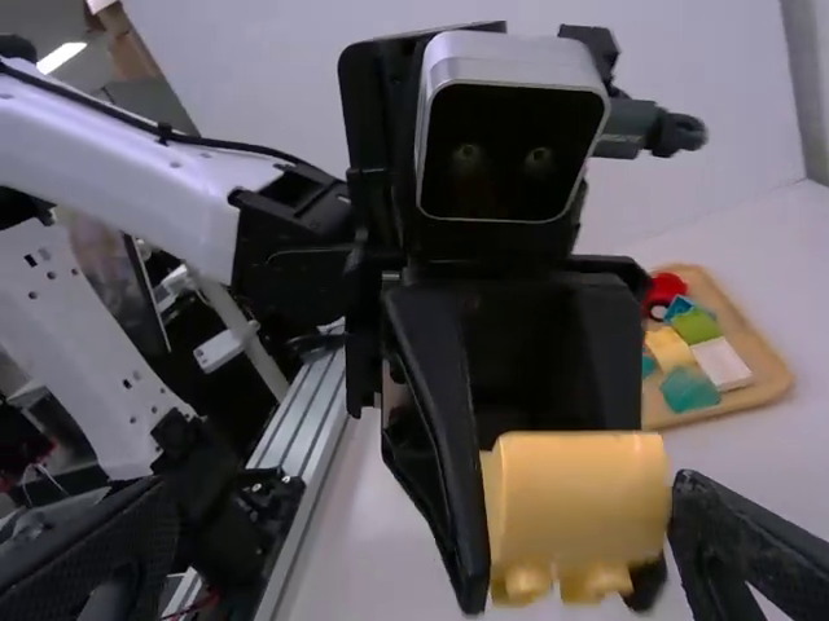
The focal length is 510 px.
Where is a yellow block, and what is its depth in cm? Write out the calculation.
Location: (577, 511)
Endpoints: (487, 520), (670, 516)
Size in the image = sqrt((670 - 487)**2 + (520 - 516)**2) = 183 px
True size ~ 3.3 cm
Distance = focal length * true size / size in the image = 510 * 3.3 / 183 = 9.2 cm
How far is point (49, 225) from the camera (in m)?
0.35
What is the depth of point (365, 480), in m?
0.57
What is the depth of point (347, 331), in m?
0.17
